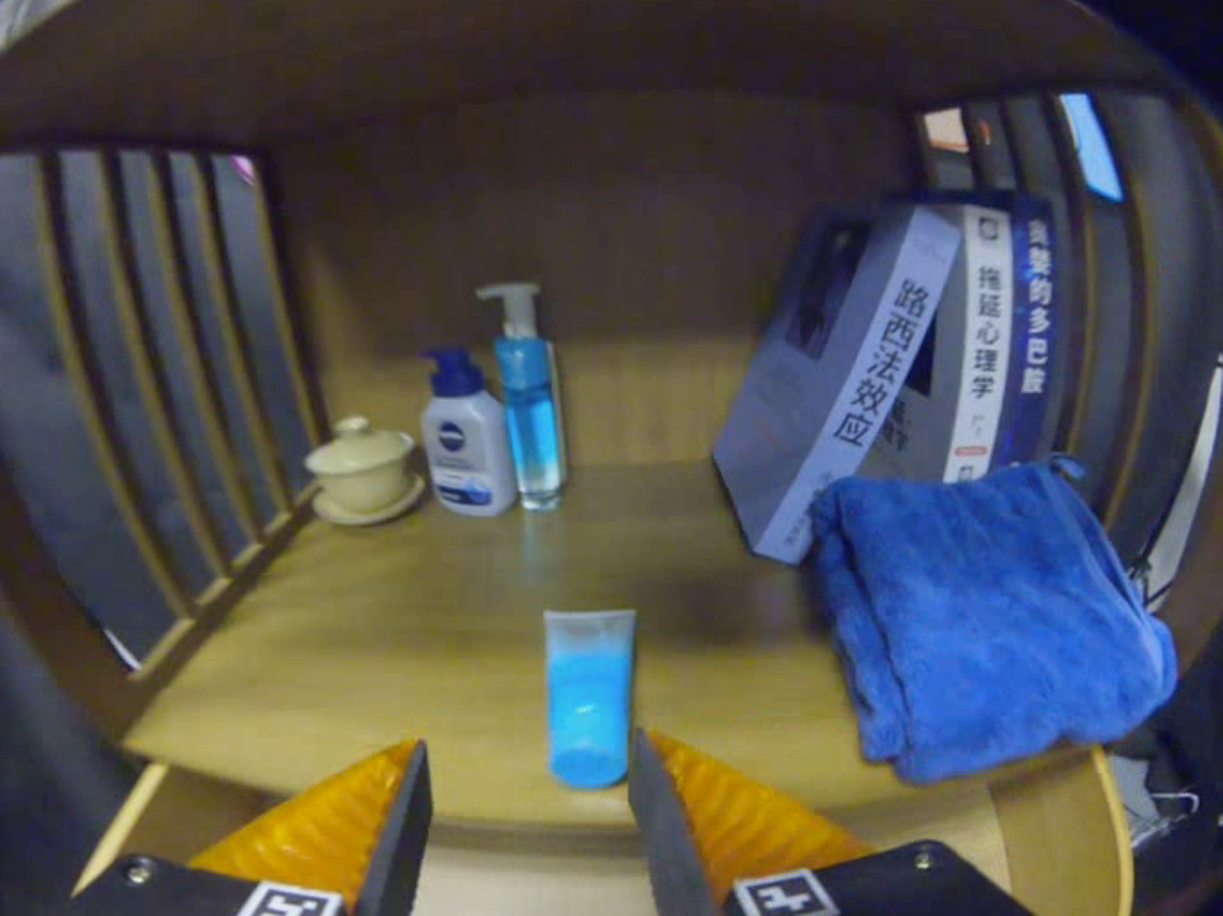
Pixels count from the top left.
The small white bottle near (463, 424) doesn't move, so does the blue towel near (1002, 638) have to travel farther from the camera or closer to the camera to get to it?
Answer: farther
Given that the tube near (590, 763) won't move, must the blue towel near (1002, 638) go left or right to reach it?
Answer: left
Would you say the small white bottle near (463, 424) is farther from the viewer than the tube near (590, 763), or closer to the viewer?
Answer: farther
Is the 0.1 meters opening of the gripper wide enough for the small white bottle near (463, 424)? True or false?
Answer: true
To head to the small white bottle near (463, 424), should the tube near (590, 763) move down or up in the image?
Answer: up
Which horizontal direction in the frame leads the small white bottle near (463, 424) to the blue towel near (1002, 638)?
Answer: right
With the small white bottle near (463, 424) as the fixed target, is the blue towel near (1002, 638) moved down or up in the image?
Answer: up
